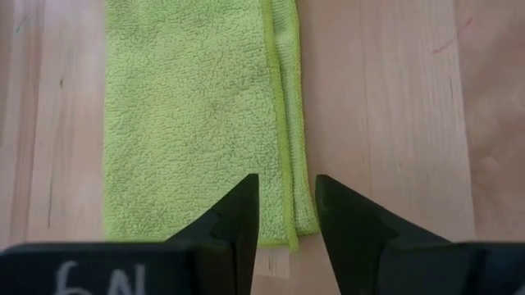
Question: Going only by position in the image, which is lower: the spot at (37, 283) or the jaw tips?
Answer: the spot at (37, 283)

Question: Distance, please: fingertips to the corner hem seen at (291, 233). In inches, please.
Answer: 2.2 inches

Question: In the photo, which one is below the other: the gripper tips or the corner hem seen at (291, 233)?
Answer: the corner hem seen at (291, 233)

